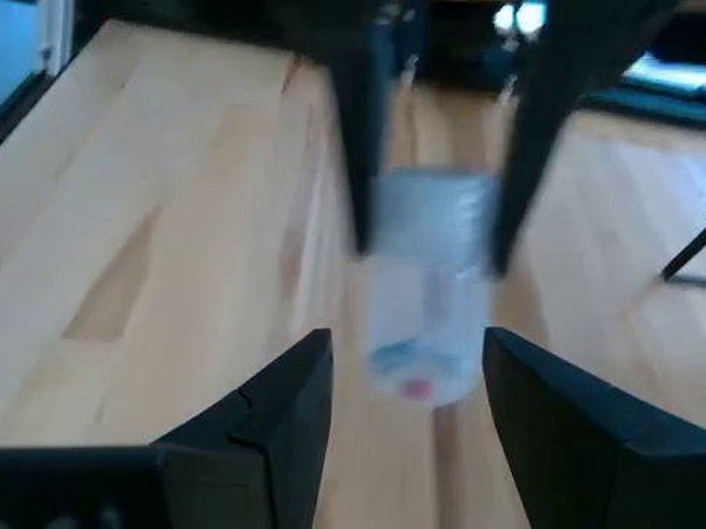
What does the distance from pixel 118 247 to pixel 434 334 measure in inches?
9.94

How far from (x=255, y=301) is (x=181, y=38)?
12.94 inches

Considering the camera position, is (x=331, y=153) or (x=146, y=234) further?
(x=331, y=153)

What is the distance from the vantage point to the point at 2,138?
14.11 inches

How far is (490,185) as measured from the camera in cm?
12.8

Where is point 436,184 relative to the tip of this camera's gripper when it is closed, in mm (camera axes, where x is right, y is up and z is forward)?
(6, 39, 13)

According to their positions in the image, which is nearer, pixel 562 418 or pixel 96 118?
pixel 562 418

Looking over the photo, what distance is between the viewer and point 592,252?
0.385m

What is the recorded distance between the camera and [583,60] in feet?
0.355

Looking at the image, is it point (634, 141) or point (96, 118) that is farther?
point (634, 141)

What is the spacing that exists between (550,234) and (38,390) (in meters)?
0.368

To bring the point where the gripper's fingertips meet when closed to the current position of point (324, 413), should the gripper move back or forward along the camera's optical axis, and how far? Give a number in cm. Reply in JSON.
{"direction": "back", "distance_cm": 1.9}

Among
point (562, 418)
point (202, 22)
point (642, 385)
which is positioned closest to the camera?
point (562, 418)

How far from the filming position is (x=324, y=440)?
92mm

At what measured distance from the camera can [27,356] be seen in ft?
0.854

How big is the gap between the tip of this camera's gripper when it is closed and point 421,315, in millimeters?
26

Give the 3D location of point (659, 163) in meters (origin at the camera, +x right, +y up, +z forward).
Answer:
(0.325, 0.107, 0.489)

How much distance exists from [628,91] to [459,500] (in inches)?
20.29

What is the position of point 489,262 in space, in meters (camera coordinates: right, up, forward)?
(0.037, 0.001, 0.128)

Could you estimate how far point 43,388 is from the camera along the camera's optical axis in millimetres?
251

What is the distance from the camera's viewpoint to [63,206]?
328 mm

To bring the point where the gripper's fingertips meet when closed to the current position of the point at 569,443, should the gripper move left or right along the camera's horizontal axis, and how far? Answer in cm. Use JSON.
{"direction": "right", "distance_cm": 1.7}

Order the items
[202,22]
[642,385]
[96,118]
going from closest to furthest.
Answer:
[642,385] < [96,118] < [202,22]

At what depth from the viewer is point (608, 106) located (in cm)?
53.2

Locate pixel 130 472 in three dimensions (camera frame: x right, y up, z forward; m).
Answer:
(-0.016, -0.015, 0.036)

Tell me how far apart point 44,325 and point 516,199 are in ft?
0.878
